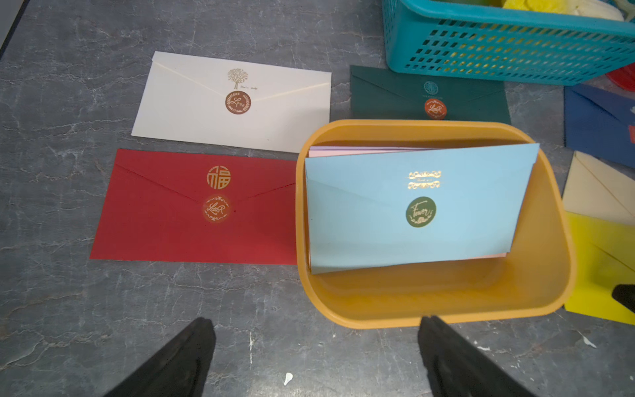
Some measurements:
Q1. From the camera's view, which side of the light blue envelope seen at (428,205) should I push, right or left, to slide it away from the red envelope seen at (190,207)?
(A) right
(B) left
A1. B

Q2. To stack the red envelope seen at (190,207) on top of the light blue envelope seen at (428,205), which way across the picture must the red envelope seen at (190,207) be moved, right or left?
(A) right
(B) left
A2. A

Q3. To drag the storage box seen at (521,284) toward the middle of the image, which side of it do you hold, right or left?
(A) left
(B) right
A3. A

